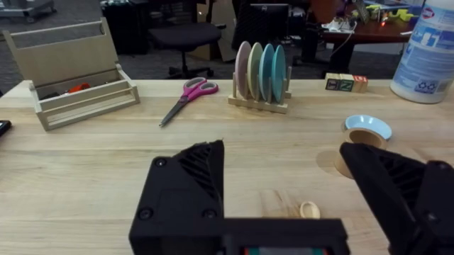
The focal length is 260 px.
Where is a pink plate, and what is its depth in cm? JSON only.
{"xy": [245, 48], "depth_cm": 50.3}
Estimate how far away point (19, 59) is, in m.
0.497
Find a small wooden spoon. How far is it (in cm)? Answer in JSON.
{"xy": [309, 211], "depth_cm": 34.5}
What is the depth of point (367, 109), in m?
0.550
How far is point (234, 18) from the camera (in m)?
2.645
